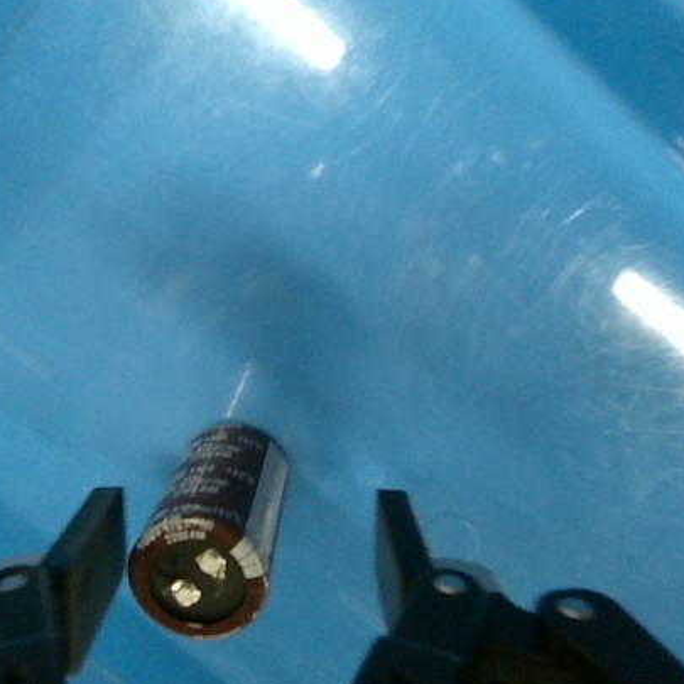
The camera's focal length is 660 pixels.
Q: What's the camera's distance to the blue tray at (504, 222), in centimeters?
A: 15.7 centimeters
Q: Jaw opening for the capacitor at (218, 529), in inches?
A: 1.1 inches
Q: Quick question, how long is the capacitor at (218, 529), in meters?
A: 0.053 meters
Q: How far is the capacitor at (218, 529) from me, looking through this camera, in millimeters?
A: 136 millimeters
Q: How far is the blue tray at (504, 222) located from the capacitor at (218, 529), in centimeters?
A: 9.6 centimeters
